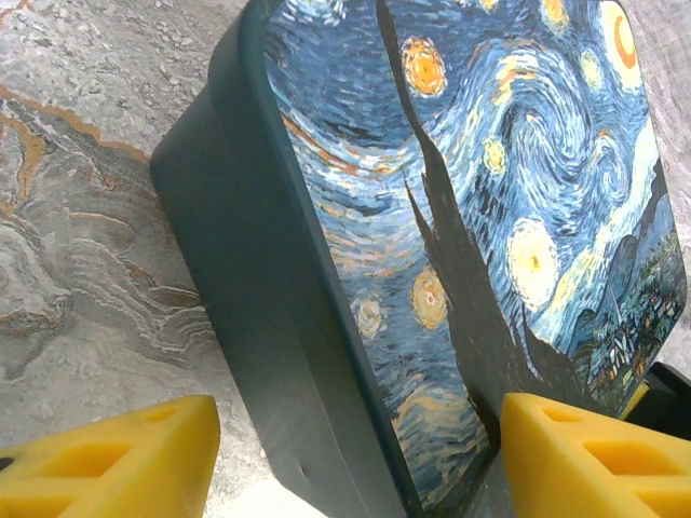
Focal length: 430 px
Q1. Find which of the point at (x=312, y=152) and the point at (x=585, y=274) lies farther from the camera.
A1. The point at (x=585, y=274)

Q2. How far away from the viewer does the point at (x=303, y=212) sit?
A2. 0.067 m

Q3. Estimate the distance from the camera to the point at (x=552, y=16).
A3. 0.121 m

